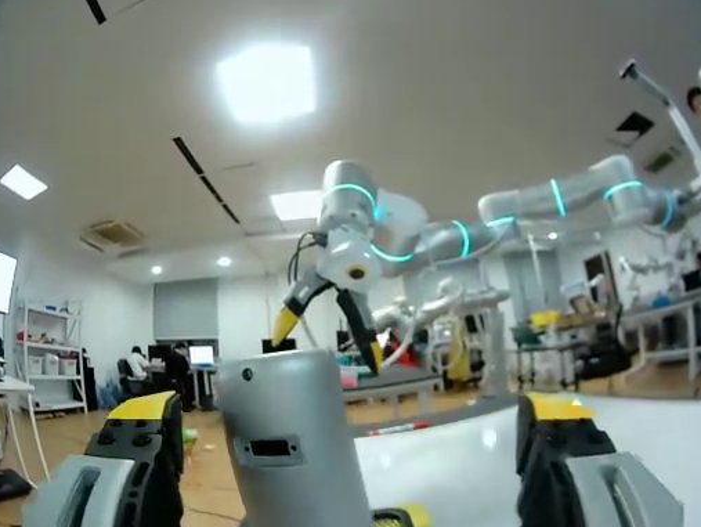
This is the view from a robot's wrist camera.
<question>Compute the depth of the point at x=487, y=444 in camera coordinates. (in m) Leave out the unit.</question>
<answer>0.381</answer>
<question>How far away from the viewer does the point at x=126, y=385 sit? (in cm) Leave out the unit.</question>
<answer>334.8</answer>
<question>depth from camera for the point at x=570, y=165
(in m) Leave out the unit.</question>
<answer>2.740</answer>
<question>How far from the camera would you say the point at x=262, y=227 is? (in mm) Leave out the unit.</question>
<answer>3833</answer>
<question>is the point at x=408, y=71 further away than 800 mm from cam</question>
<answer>yes</answer>
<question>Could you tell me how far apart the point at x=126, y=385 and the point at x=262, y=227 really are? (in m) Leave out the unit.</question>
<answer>3.407</answer>
